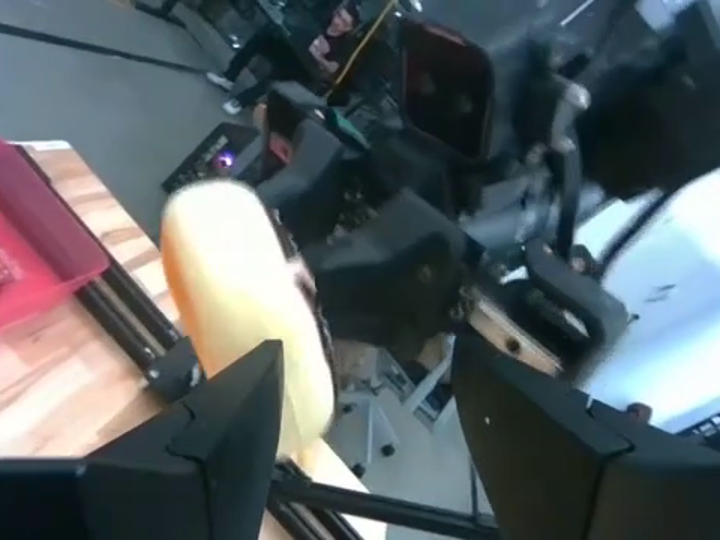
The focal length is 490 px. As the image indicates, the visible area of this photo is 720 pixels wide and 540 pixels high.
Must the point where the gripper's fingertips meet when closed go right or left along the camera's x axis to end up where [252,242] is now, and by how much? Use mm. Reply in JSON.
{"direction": "left", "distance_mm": 31}

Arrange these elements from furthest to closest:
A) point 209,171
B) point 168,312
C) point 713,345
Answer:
point 713,345, point 209,171, point 168,312

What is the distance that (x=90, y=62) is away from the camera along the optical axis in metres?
2.75

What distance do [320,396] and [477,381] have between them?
1.77 inches

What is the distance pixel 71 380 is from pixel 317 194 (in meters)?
0.42

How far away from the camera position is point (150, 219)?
2.24 metres

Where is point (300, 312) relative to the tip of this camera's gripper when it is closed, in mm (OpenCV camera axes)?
(-18, -10, 9)

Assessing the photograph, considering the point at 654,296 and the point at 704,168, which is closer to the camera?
the point at 704,168

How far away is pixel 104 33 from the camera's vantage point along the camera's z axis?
3.08 m

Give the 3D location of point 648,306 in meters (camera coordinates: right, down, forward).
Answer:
(2.312, 0.296, 4.021)

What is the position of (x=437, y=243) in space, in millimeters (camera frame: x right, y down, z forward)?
(24, -8, 156)

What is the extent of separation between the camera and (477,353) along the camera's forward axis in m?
0.10

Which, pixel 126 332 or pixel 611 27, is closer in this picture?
pixel 611 27

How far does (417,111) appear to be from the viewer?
0.18 meters

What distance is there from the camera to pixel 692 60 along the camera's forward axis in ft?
0.57

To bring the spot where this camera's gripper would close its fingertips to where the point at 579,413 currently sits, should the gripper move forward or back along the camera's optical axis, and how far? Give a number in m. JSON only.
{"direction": "back", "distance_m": 0.038}

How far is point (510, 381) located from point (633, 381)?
15.241 feet

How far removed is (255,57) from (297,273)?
4.66 meters

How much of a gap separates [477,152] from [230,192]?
0.09m

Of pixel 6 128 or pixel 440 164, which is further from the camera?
pixel 6 128

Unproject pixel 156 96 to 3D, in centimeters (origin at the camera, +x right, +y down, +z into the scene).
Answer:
(-135.8, -115.6, 316.1)

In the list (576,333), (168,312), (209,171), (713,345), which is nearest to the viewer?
(576,333)

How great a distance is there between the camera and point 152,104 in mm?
3037

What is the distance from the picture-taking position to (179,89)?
3.56m

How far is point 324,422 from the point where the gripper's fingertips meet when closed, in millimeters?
29

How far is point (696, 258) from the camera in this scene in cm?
391.5

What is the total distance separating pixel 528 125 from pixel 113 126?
279.8 centimetres
